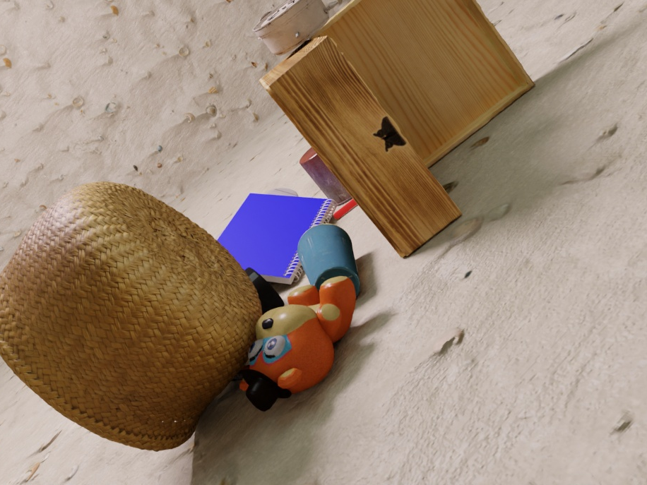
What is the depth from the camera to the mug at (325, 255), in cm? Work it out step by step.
Edges: (318, 224), (319, 289)
Real size parallel to the image plane ≈ 8.6 cm
Apparent size = √((319 − 318)² + (289 − 224)²) = 65 px
Focal length ≈ 650 px
Depth = focal length × real size / apparent size = 650 × 8.6 / 65 = 86.0 cm
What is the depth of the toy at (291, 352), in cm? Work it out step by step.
Edges: (326, 280), (269, 408)
Real size parallel to the image plane ≈ 15.7 cm
Apparent size = √((326 − 269)² + (408 − 280)²) = 140 px
Depth = focal length × real size / apparent size = 650 × 15.7 / 140 = 72.9 cm
